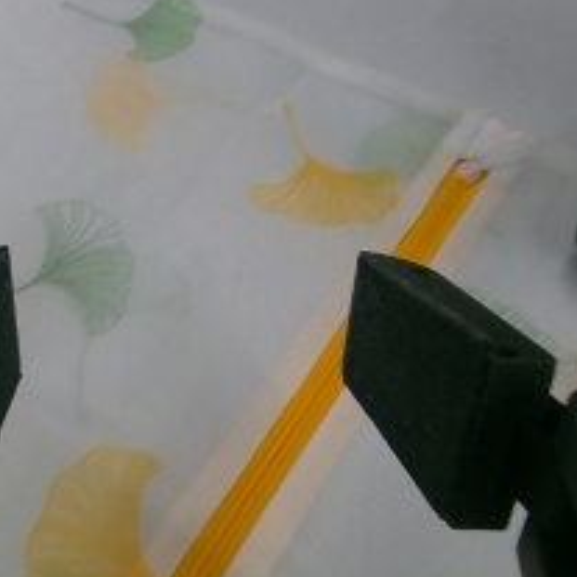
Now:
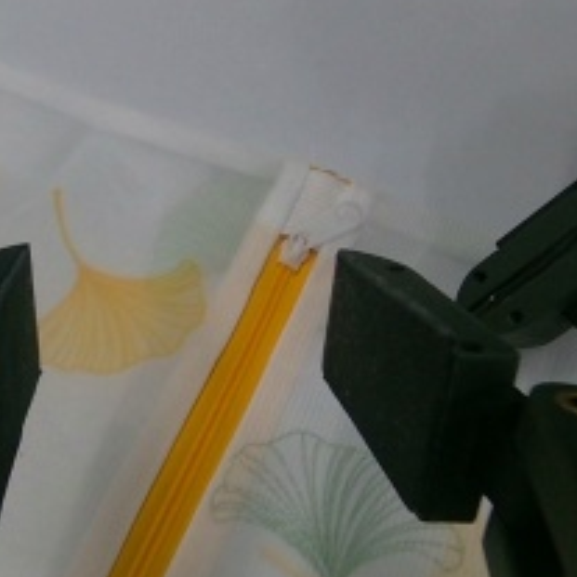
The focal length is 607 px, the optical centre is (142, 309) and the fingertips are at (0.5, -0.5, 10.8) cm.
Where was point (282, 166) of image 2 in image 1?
[464, 112]
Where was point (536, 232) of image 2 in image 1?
out of view
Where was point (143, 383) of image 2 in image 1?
[351, 238]
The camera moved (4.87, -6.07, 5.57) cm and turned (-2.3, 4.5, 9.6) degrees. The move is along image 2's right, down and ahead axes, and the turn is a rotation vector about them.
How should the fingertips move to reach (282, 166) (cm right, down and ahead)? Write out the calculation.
Same point in image 1: (464, 112)
Lens distortion: small
Without the rotation = (464, 112) rotated by (2.3, -4.5, -9.6) degrees = (372, 46)
Shift in y = 46 − 166 = -120 px
Pixels from centre = 46 − 309 = -263 px
Depth = (focal length × move down − pixels from centre × move ahead) / shift = (607 × (-6.07) − (-263) × 5.57) / (-120) = (-3684.49 − (-1464.91)) / (-120) = -2219.58 / (-120) = 18.5 cm
Right of the camera = (x − centre x) × depth / focal length = (282 − 142) × 18.5 / 607 = 4.3 cm
Down from the camera = (y − centre y) × depth / focal length = (166 − 309) × 18.5 / 607 = -4.4 cm
From the fingertips = (right, down, depth) − fingertips = (4.3, -4.4, 18.5) − (0.5, -0.5, 10.8) = (3.8, -3.9, 7.7) cm
Between the fingers? no
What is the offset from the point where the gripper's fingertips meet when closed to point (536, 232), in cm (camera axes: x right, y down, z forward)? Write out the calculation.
Same point in image 1: out of view, so can't triangulate
Depth ≈ 14.1 cm
Right of the camera = (x − centre x) × depth / focal length = (536 − 142) × 14.1 / 607 = 9.2 cm
Down from the camera = (y − centre y) × depth / focal length = (232 − 309) × 14.1 / 607 = -1.8 cm
From the fingertips = (right, down, depth) − fingertips = (9.2, -1.8, 14.1) − (0.5, -0.5, 10.8) = (8.7, -1.3, 3.3) cm
Between the fingers? no
